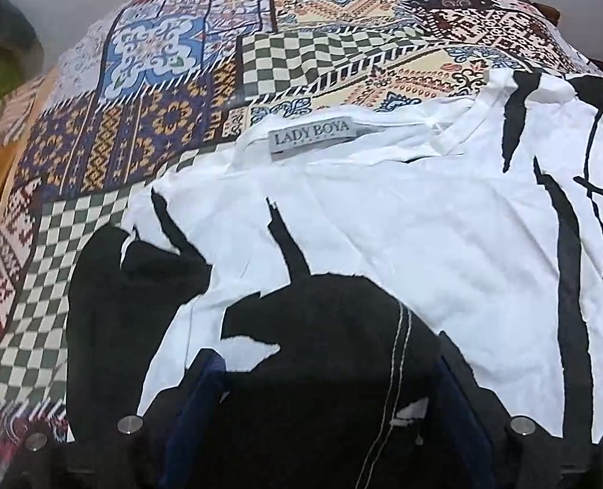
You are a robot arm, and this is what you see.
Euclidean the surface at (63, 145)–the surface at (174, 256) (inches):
11.1
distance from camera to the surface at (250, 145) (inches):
7.3
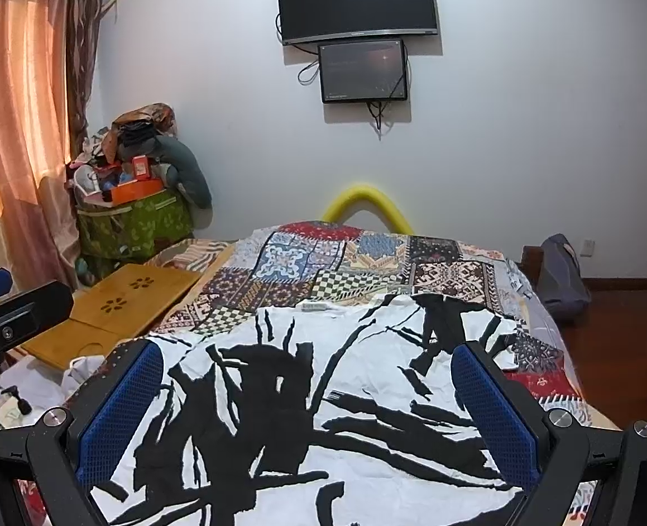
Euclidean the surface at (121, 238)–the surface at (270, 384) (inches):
60.8
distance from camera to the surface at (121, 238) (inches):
62.6
